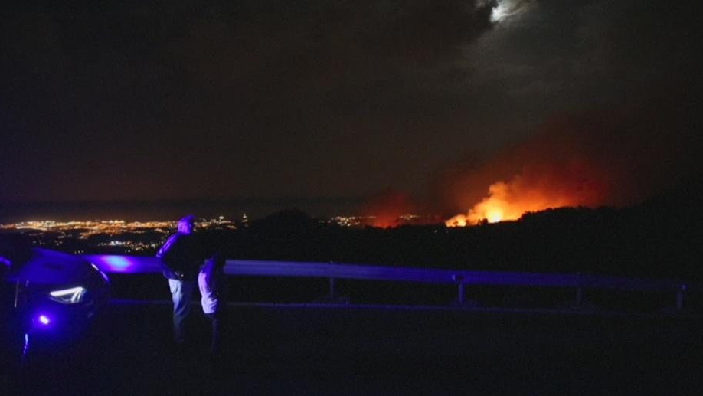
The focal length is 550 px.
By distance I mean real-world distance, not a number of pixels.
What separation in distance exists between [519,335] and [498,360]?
1.56 meters

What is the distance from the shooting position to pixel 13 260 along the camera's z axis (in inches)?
248

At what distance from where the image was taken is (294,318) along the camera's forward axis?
883 centimetres

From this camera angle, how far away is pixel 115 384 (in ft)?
18.3

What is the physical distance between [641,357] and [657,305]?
10158mm

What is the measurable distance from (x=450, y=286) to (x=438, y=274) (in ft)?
26.2

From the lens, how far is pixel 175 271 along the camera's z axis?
6.61 meters

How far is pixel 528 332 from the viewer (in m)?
8.55

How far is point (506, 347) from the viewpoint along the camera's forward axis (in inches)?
298

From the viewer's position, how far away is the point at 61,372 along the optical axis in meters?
5.84

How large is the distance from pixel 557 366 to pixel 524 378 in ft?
2.57

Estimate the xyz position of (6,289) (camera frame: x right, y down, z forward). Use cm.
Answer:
(-372, 98, 595)

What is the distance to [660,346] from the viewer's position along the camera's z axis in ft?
25.8

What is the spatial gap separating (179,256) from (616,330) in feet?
22.8

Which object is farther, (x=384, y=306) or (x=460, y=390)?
(x=384, y=306)

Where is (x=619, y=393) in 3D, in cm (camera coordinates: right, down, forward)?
(286, 208, 582)

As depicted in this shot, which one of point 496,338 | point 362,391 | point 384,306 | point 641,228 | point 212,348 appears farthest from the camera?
point 641,228

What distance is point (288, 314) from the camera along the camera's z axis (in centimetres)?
909

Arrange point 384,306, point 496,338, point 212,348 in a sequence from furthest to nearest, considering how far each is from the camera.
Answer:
point 384,306 → point 496,338 → point 212,348

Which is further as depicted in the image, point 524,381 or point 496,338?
point 496,338

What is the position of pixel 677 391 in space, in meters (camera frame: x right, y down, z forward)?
(3.53, 2.09, 5.91)

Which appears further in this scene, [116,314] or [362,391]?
[116,314]

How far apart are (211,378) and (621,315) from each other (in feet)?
26.2
